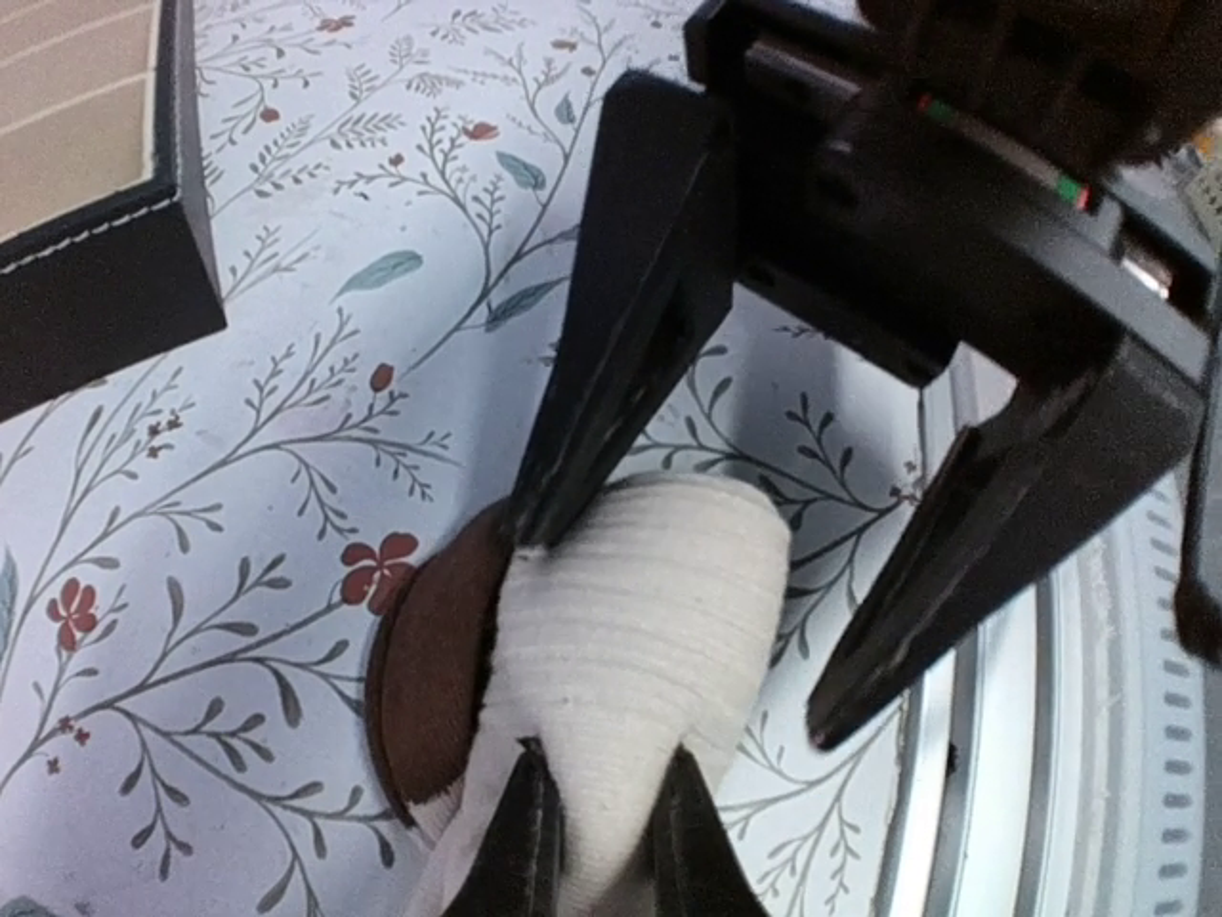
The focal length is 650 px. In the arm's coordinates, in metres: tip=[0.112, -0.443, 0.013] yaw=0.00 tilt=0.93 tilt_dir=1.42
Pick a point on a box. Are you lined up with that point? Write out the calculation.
Box: at (107, 266)
Spot straight below the gripper: (583, 774)
Offset right in the picture ~ -0.112 m
Offset up in the picture ~ 0.088 m
Picture right, in the arm's axes = (cos(yaw), sin(yaw)) = (cos(0.00), sin(0.00)) = (1.000, 0.000)
Picture up, in the arm's axes = (-sin(yaw), cos(yaw)) = (0.000, 1.000)
Move = offset right * picture right + offset up * picture up = -0.112 * (1.000, 0.000) + 0.088 * (0.000, 1.000) = (-0.112, 0.088) m
Target = tip + move = (0.112, -0.443) + (-0.112, 0.088) = (0.000, -0.355) m
Distance to move = sqrt((-0.112)**2 + 0.088**2) = 0.142 m
Lined up (within 0.02 m)? 0.142 >= 0.02, so no
